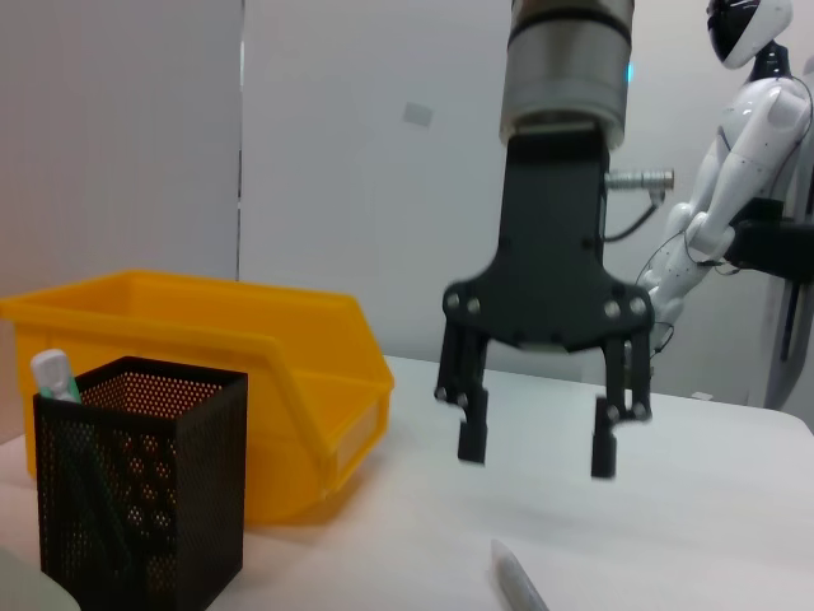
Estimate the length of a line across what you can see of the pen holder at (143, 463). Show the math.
Physical span ≈ 9.8 cm
Opposite edges: (38, 484), (244, 484)
Apparent span = 244 - 38 = 206 px
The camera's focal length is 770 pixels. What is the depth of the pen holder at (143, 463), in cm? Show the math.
Distance = focal length × physical span / apparent span = 770 × 9.8 / 206 = 36.6 cm
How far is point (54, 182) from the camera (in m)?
0.588
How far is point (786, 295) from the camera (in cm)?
196.9
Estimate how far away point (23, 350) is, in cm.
48.1
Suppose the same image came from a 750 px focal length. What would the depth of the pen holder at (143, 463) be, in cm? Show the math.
Distance = focal length × physical span / apparent span = 750 × 9.8 / 206 = 35.7 cm
